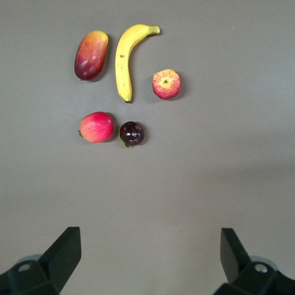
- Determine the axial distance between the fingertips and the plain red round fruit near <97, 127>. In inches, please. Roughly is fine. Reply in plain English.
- To be level with the plain red round fruit near <97, 127>, the gripper must still advance 16 inches.
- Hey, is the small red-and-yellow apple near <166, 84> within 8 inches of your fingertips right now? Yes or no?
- no
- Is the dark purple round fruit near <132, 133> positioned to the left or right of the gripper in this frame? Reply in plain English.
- Measured against the claw, the dark purple round fruit near <132, 133> lies left.
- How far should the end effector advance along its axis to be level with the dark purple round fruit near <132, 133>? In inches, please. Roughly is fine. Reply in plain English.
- Projected onto the approach axis, the distance from the fingertips to the dark purple round fruit near <132, 133> comes to 16 inches.
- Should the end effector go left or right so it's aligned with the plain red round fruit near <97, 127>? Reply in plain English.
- To bring the tool in line with the plain red round fruit near <97, 127>, nudge it left.
